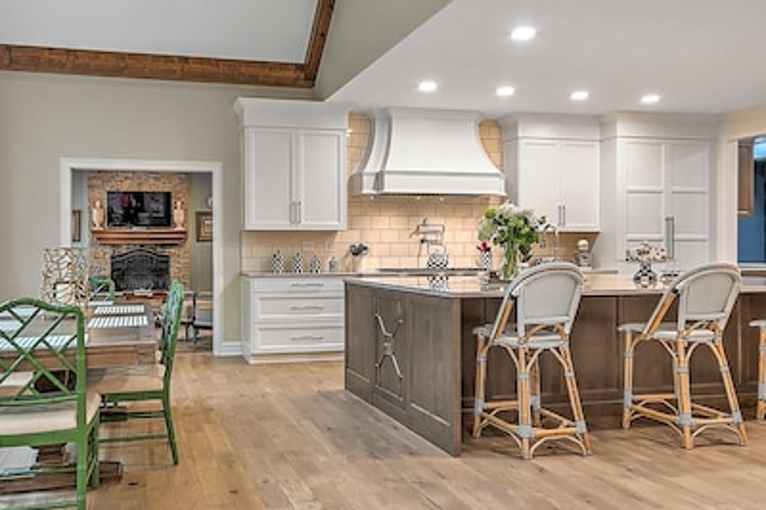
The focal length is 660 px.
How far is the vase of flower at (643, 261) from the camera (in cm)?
434.2
